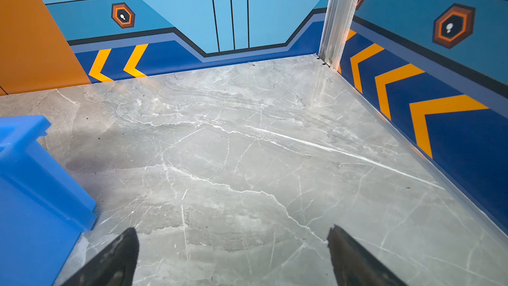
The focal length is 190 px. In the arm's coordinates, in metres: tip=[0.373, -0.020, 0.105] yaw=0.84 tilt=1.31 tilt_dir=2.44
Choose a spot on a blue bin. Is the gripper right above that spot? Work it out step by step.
Blue bin: at (19, 183)
Spot straight below the gripper: (241, 284)
Offset right in the image: about -0.152 m
Offset up in the image: about 0.041 m
Image right, in the arm's axes = (cos(yaw), sin(yaw)) = (cos(0.84), sin(0.84)) = (0.667, 0.745)
Image up, in the arm's axes = (-sin(yaw), cos(yaw)) = (-0.745, 0.667)
Move = offset right * image right + offset up * image up = -0.152 * (0.667, 0.745) + 0.041 * (-0.745, 0.667) = (-0.132, -0.086) m
Goal = tip + move = (0.373, -0.020) + (-0.132, -0.086) = (0.241, -0.106) m
Distance to move = sqrt((-0.132)^2 + (-0.086)^2) = 0.158 m
Lined up (within 0.02 m)? 0.158 >= 0.02, so no
